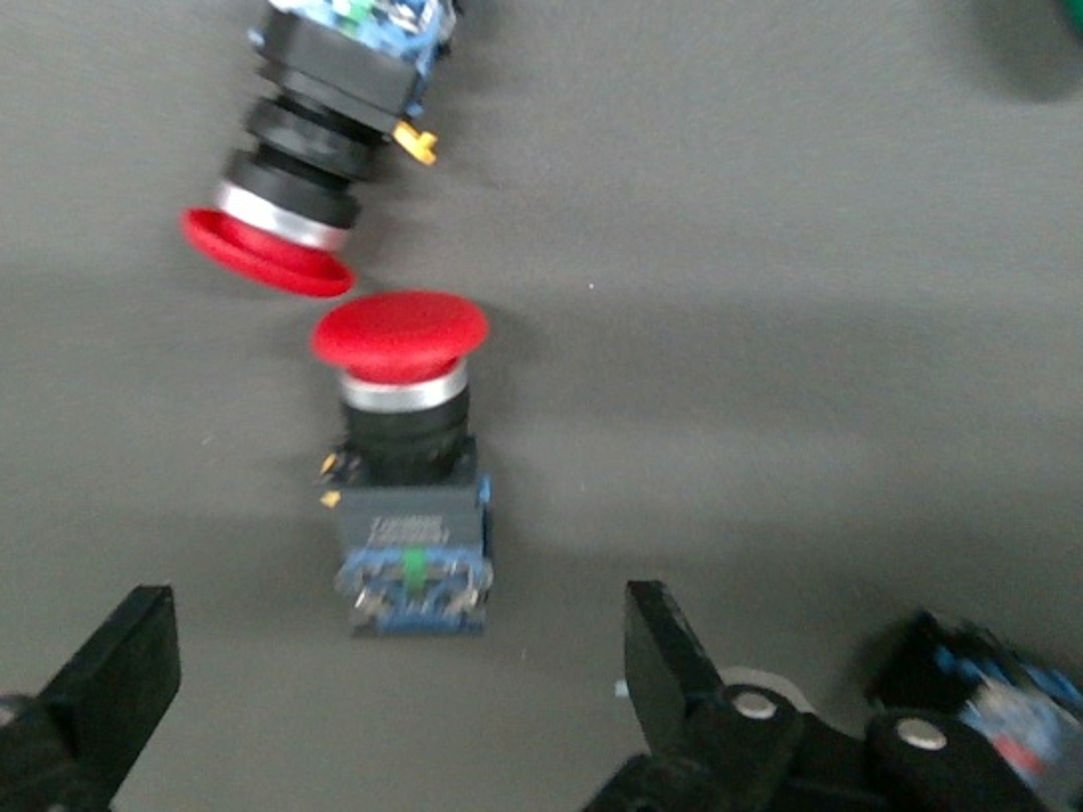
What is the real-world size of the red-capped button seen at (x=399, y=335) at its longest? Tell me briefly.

The span of the red-capped button seen at (x=399, y=335) along its longest direction is 0.038 metres.

